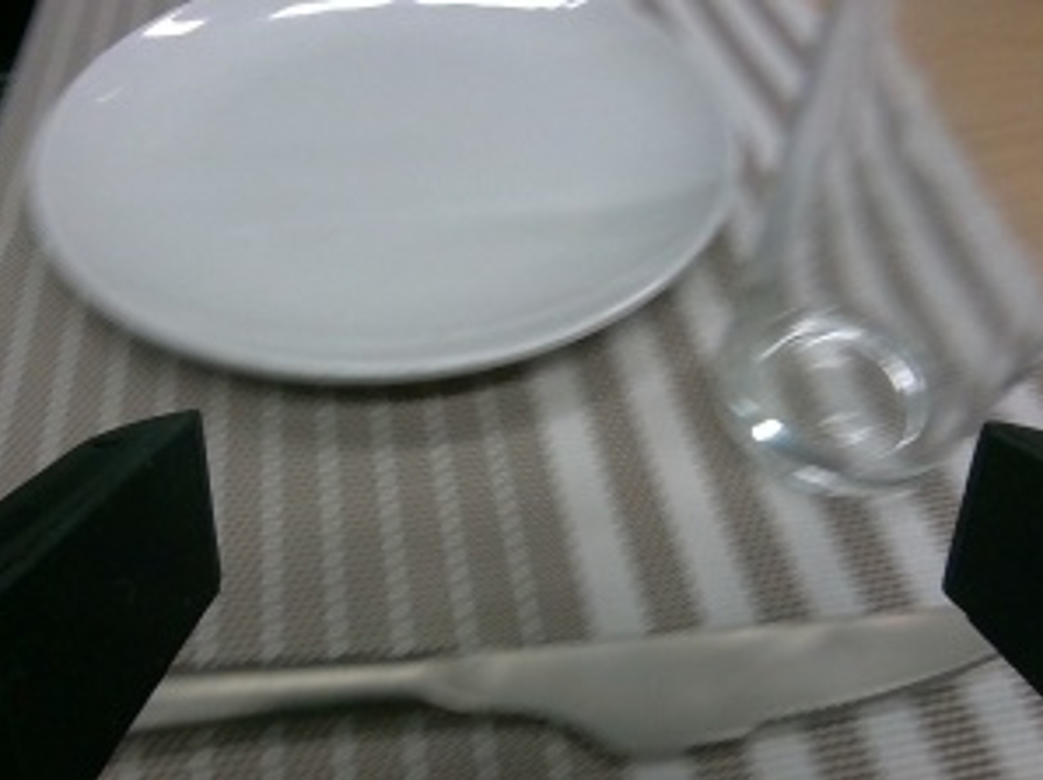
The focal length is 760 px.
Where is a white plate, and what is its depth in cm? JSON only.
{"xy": [369, 190], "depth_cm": 23.4}
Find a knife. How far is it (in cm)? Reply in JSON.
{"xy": [656, 694], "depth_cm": 14.5}
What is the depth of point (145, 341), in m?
0.202
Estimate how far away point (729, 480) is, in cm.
17.7
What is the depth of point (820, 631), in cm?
15.1
